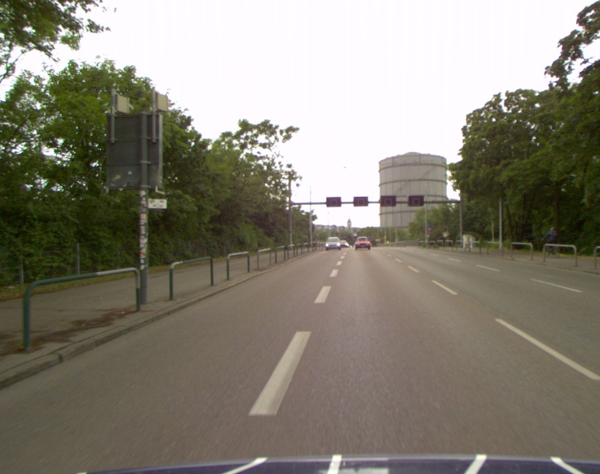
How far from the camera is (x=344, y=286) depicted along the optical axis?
1383cm

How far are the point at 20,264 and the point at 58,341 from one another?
736 centimetres

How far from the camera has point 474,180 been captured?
99.0 feet

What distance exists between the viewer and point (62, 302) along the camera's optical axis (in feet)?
36.5

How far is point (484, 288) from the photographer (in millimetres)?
12090

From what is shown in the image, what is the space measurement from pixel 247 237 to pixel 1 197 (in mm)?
23024

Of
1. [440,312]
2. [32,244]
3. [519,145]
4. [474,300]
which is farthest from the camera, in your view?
[519,145]

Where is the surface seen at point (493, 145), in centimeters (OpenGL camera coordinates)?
(1368, 644, -2888)

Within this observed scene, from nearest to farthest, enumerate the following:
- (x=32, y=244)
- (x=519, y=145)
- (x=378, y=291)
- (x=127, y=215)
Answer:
(x=378, y=291) < (x=32, y=244) < (x=127, y=215) < (x=519, y=145)

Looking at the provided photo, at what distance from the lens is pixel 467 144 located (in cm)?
3081

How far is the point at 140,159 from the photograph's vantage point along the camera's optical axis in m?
9.83

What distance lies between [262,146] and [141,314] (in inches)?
1387

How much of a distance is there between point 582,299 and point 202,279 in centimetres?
1216

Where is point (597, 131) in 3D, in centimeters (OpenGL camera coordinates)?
(1250, 442, -1684)

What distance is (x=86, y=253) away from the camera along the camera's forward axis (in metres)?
16.3

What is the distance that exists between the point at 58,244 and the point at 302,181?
28089 millimetres

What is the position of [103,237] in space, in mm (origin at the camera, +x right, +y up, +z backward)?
(-7124, -38, -16482)

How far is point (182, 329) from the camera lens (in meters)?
8.17

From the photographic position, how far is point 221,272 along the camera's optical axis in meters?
19.4

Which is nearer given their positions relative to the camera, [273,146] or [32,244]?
[32,244]

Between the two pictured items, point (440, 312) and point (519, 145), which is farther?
point (519, 145)

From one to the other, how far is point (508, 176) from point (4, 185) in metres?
26.3

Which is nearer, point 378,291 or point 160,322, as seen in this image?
point 160,322
